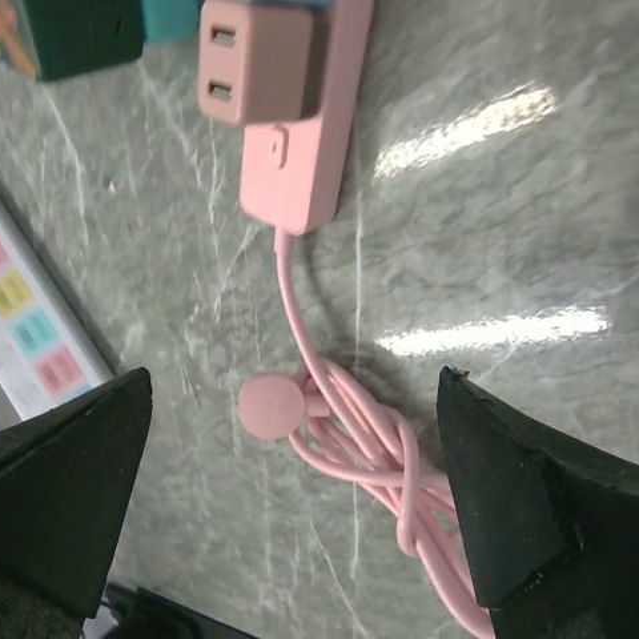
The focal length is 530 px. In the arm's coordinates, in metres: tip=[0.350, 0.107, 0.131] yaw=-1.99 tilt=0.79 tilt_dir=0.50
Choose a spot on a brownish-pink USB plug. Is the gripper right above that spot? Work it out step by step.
Brownish-pink USB plug: at (253, 45)
Spot straight below the gripper: (467, 270)
Gap right in the picture: about -0.056 m
Gap up in the picture: about 0.089 m
Picture right, in the arm's axes = (cos(yaw), sin(yaw)) = (cos(-1.99), sin(-1.99)) = (-0.407, -0.913)
Picture up, in the arm's axes = (-sin(yaw), cos(yaw)) = (0.913, -0.407)
Move = gap right * picture right + gap up * picture up = -0.056 * (-0.407, -0.913) + 0.089 * (0.913, -0.407) = (0.104, 0.015) m
New position = tip + move = (0.350, 0.107) + (0.104, 0.015) = (0.454, 0.122) m
Distance to move = sqrt(0.104^2 + 0.015^2) = 0.105 m
Lined up (within 0.02 m)? 0.105 >= 0.02, so no
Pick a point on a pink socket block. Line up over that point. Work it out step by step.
Pink socket block: at (292, 173)
Spot straight below the gripper: (467, 270)
Gap right in the picture: about -0.076 m
Gap up in the picture: about 0.038 m
Picture right, in the arm's axes = (cos(yaw), sin(yaw)) = (cos(-1.99), sin(-1.99)) = (-0.407, -0.913)
Picture up, in the arm's axes = (-sin(yaw), cos(yaw)) = (0.913, -0.407)
Move = gap right * picture right + gap up * picture up = -0.076 * (-0.407, -0.913) + 0.038 * (0.913, -0.407) = (0.066, 0.054) m
New position = tip + move = (0.350, 0.107) + (0.066, 0.054) = (0.416, 0.161) m
Distance to move = sqrt(0.066^2 + 0.054^2) = 0.085 m
Lined up before moving (within 0.02 m)? 0.085 >= 0.02, so no
